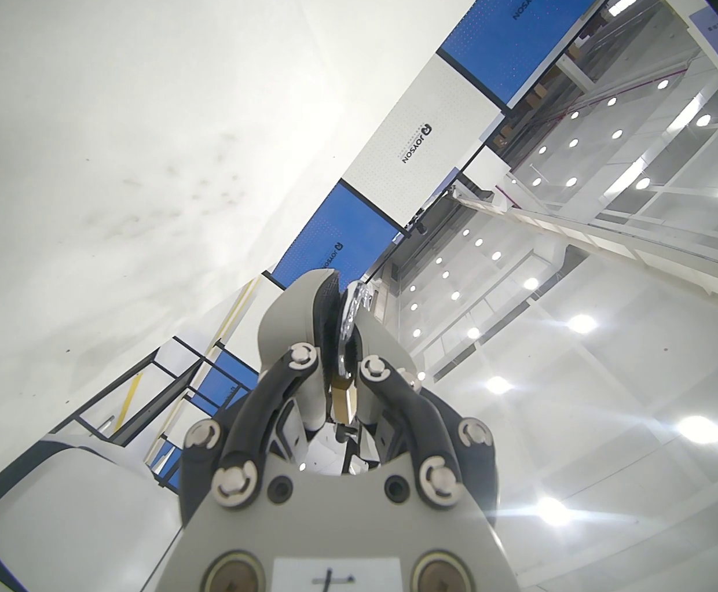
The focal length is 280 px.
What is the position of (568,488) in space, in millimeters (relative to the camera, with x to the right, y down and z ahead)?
(4250, 3895, 5381)

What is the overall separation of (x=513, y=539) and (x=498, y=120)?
7.556 m

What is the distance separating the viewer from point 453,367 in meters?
8.815

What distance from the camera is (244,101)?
14.0 centimetres

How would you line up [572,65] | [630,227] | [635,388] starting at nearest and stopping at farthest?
1. [635,388]
2. [630,227]
3. [572,65]

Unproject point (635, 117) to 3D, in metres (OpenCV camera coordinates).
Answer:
(8.179, -5.257, 7.657)

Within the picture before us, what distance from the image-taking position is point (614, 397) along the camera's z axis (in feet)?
18.663

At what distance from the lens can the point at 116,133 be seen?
0.091m

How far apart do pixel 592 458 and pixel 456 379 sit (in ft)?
11.436

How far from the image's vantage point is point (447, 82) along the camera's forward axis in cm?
238.8

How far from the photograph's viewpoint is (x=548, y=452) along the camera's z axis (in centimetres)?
602.4

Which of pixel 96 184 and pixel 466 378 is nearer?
pixel 96 184

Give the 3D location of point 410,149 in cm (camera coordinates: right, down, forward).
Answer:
(49.6, -140.1, 265.1)

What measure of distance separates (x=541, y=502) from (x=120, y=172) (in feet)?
26.304

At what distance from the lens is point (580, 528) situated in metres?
4.897

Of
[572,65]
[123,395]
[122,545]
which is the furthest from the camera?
[572,65]

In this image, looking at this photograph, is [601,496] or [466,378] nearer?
[601,496]

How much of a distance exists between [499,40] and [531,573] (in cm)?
827.4

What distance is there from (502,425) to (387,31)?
830.9cm

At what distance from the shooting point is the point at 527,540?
17.482 feet

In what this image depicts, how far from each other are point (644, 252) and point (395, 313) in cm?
690.4

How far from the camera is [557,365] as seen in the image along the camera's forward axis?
6887mm

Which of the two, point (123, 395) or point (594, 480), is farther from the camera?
point (594, 480)
